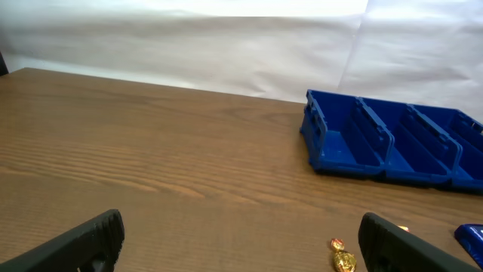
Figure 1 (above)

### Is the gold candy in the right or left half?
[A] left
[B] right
B

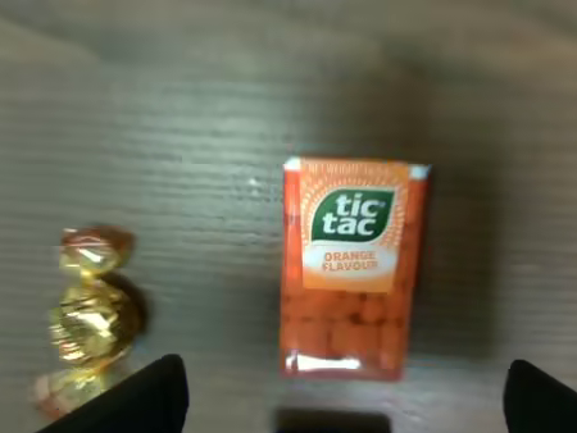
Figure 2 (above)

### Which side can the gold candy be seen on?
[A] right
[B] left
B

